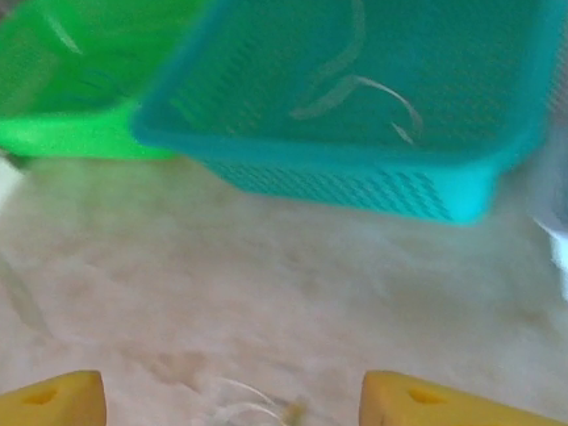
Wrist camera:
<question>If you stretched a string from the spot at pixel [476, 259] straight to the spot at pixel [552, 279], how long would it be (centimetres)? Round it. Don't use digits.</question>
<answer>four centimetres</answer>
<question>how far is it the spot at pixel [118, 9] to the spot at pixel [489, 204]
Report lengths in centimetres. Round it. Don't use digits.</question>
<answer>fifty-two centimetres</answer>
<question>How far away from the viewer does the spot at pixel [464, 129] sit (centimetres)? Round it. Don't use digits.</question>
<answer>thirty-eight centimetres</answer>
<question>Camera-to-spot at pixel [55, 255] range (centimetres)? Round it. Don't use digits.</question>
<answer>forty-eight centimetres</answer>
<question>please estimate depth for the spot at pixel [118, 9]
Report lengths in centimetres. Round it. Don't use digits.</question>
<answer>sixty-four centimetres</answer>
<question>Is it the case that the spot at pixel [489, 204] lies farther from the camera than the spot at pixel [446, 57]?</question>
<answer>no</answer>
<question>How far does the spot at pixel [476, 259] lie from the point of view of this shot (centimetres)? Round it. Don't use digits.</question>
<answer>thirty-three centimetres</answer>
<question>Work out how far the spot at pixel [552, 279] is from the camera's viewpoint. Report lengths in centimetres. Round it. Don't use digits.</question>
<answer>thirty centimetres</answer>
